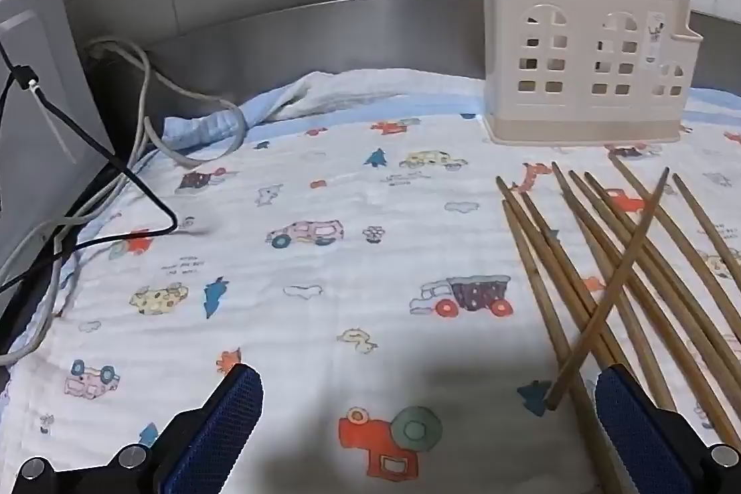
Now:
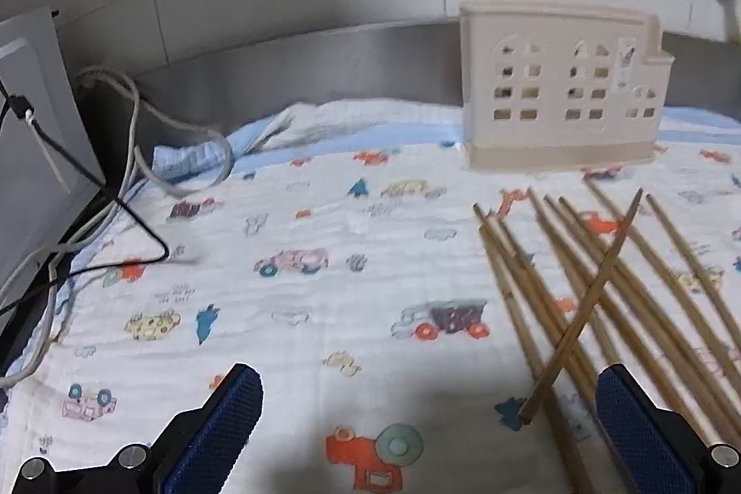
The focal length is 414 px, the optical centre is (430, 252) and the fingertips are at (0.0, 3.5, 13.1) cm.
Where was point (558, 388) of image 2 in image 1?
[584, 373]
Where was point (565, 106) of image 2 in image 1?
[592, 79]
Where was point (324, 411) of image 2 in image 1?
[338, 391]
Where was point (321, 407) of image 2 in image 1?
[335, 387]
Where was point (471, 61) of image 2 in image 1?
[495, 31]
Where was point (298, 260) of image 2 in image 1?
[312, 232]
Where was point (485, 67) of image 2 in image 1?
[510, 37]
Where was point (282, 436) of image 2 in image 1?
[294, 417]
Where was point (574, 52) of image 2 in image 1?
[602, 24]
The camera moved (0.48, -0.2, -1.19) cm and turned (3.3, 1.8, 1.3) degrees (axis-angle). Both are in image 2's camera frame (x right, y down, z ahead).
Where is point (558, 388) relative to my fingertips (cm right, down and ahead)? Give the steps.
Same point in image 1: (584, 373)
Lens distortion: too large to triangulate
Depth ≈ 19.1 cm
Right of the camera ≈ 6.4 cm
Down from the camera ≈ 6.8 cm
From the fingertips = (right, down, depth) - fingertips = (6.4, 6.8, 19.1) - (0.0, 3.5, 13.1) = (6.4, 3.3, 6.0) cm
Would closing now pinch that exact spot? no
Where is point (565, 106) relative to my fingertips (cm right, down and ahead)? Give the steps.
Same point in image 1: (592, 79)
Lens distortion: too large to triangulate
Depth ≈ 31.4 cm
Right of the camera ≈ 11.2 cm
Down from the camera ≈ -12.1 cm
From the fingertips = (right, down, depth) - fingertips = (11.2, -12.1, 31.4) - (0.0, 3.5, 13.1) = (11.2, -15.6, 18.3) cm
Would closing now pinch that exact spot? no
